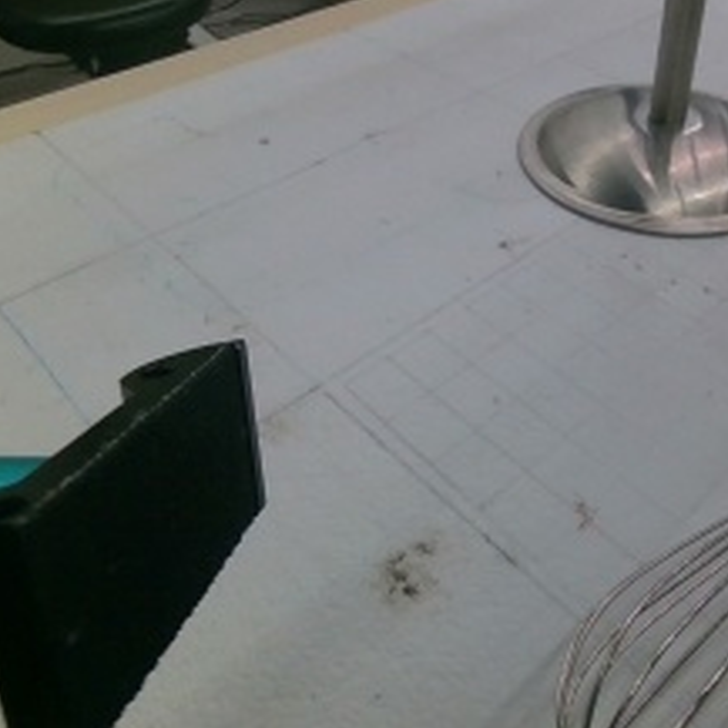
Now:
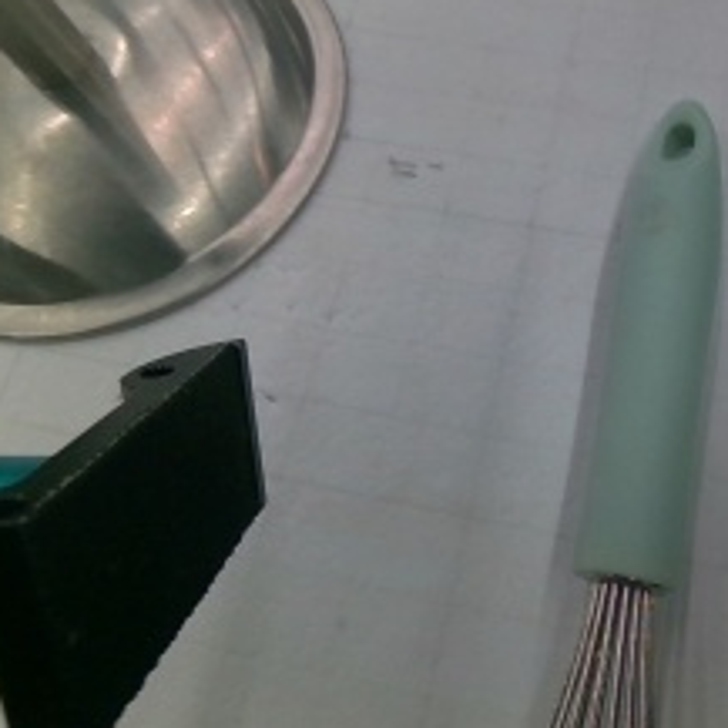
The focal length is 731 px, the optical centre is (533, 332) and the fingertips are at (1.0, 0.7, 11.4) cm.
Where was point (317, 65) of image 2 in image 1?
out of view
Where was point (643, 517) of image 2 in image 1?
out of view
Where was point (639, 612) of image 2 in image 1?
out of view
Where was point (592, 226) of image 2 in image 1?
out of view
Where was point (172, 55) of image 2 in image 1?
[714, 140]
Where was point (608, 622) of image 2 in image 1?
out of view
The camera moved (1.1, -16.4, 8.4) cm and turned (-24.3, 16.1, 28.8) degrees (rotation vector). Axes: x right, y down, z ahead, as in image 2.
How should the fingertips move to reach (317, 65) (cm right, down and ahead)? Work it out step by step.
Match in image 1: out of view, so can't triangulate
Depth ≈ 21.6 cm
Right of the camera = (x − centre x) × depth / focal length = (317 − 533) × 21.6 / 731 = -6.4 cm
Down from the camera = (y − centre y) × depth / focal length = (65 − 332) × 21.6 / 731 = -7.9 cm
Offset = (right, down, depth) − fingertips = (-6.4, -7.9, 21.6) − (1.0, 0.7, 11.4) = (-7.4, -8.6, 10.2) cm
Between the fingers? no
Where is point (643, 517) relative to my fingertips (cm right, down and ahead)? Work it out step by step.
Match in image 1: out of view, so can't triangulate
Depth ≈ 14.5 cm
Right of the camera = (x − centre x) × depth / focal length = (643 − 533) × 14.5 / 731 = 2.2 cm
Down from the camera = (y − centre y) × depth / focal length = (517 − 332) × 14.5 / 731 = 3.7 cm
Offset = (right, down, depth) − fingertips = (2.2, 3.7, 14.5) − (1.0, 0.7, 11.4) = (1.2, 3.0, 3.1) cm
Between the fingers? no
